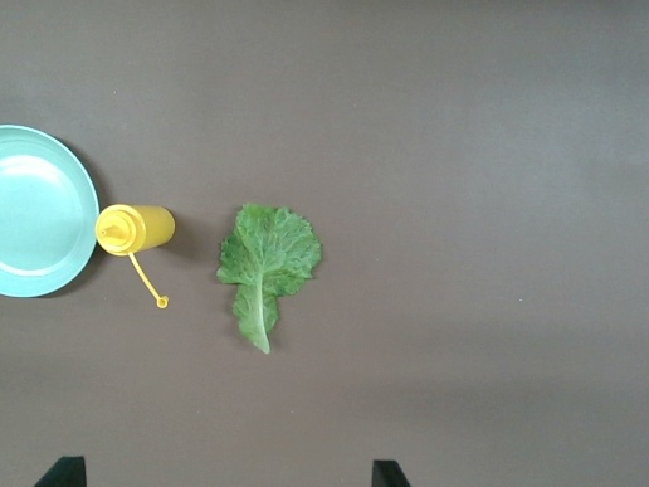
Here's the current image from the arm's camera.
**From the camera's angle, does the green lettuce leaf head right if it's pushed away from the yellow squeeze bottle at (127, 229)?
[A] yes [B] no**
[A] yes

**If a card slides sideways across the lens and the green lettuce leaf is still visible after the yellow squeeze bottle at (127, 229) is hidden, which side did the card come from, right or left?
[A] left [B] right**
[A] left

